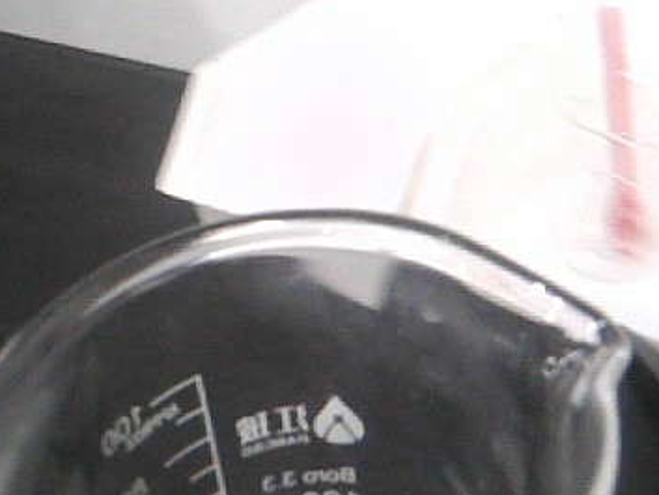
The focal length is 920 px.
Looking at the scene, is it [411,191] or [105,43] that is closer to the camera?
[411,191]

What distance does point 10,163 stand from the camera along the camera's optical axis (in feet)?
2.298

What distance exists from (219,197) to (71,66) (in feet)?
1.274

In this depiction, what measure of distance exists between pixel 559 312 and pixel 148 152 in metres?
0.619

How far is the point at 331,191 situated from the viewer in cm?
63.0

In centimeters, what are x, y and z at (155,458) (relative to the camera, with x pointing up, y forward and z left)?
(-2.5, 11.2, 2.1)

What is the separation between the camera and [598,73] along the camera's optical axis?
55.9cm

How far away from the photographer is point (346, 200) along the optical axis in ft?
2.037

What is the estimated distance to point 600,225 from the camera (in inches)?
21.39

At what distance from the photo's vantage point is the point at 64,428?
100mm

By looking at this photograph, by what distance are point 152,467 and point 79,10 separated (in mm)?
810

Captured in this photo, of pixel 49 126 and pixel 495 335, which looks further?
pixel 49 126

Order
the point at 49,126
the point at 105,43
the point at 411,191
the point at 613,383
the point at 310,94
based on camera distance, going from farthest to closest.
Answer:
the point at 105,43
the point at 49,126
the point at 310,94
the point at 411,191
the point at 613,383

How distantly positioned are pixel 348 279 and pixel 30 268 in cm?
51.6

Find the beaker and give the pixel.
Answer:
[273,479]

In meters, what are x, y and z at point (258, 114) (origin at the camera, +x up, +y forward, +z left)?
(0.085, 0.582, 0.046)

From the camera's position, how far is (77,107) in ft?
2.518

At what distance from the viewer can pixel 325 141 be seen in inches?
25.54
